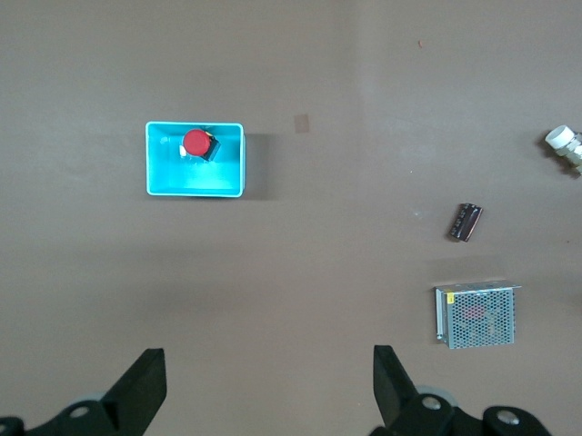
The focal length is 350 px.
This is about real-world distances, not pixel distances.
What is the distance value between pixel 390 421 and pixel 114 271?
23.69 inches

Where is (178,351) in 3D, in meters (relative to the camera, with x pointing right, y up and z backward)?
(-0.204, -0.229, -0.622)

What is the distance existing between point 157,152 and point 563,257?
0.699 m

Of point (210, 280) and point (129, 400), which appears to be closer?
point (129, 400)

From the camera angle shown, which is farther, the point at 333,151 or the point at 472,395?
the point at 472,395

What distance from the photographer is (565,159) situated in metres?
0.585

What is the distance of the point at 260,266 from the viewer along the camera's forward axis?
608mm

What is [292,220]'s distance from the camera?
0.600 meters

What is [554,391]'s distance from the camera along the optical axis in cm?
62.7

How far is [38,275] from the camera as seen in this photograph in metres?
0.609

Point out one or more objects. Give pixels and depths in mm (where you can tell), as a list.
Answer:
- cyan tray (232, 177): 592 mm
- dark small cylinder (465, 222): 577 mm
- mesh power supply (476, 316)

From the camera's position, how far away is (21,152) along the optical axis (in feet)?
1.931

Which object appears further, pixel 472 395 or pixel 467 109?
pixel 472 395

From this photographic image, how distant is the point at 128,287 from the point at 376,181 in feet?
1.528

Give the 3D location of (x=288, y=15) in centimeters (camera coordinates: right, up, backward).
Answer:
(-0.8, 33.3, -56.5)

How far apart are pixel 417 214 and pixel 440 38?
28.9 centimetres

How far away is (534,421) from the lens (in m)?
0.095

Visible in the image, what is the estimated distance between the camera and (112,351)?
623mm
